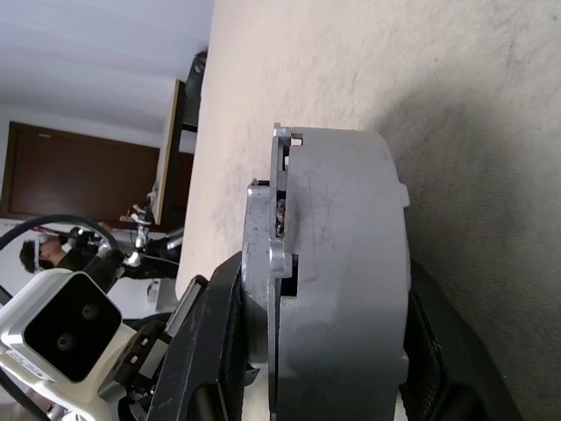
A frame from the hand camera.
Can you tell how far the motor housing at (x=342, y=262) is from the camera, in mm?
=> 66
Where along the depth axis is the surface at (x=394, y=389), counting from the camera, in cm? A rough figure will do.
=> 7
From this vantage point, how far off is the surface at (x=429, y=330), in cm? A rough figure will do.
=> 6
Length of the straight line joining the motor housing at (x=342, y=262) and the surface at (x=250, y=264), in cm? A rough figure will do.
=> 2
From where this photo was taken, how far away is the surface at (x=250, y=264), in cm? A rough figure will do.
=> 8
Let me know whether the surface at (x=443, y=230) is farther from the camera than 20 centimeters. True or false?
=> false
